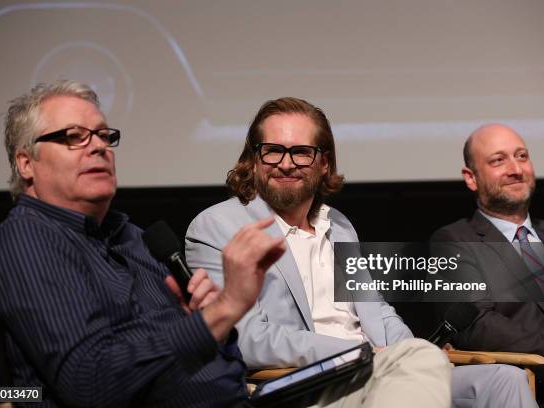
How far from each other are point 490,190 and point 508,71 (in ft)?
3.53

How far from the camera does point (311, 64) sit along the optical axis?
4.15 metres

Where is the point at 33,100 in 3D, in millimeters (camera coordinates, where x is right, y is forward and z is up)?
(-623, 1985, 270)

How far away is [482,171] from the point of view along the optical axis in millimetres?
3442

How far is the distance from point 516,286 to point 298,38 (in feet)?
5.97

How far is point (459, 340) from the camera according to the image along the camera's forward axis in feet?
10.1

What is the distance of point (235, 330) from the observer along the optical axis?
2.00 metres

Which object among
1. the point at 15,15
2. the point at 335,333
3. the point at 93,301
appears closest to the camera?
the point at 93,301

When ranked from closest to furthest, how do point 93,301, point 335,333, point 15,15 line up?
point 93,301 → point 335,333 → point 15,15

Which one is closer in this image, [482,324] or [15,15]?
[482,324]

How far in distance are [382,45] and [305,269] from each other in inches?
71.0

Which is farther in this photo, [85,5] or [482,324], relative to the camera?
[85,5]

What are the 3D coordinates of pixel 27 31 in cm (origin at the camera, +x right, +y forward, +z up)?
(-131, 408, 93)

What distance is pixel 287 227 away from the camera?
2.92m

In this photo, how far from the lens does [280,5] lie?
4.15 meters

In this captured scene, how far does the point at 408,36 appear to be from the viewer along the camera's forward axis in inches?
164

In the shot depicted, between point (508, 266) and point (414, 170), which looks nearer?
point (508, 266)

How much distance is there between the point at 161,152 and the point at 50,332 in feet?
8.46

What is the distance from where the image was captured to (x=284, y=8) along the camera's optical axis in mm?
4148

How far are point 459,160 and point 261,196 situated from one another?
63.3 inches

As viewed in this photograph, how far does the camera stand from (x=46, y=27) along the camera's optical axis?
408 cm

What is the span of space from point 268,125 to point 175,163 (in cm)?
126

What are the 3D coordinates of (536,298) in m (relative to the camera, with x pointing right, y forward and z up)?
(1.11, 3.16, -0.40)
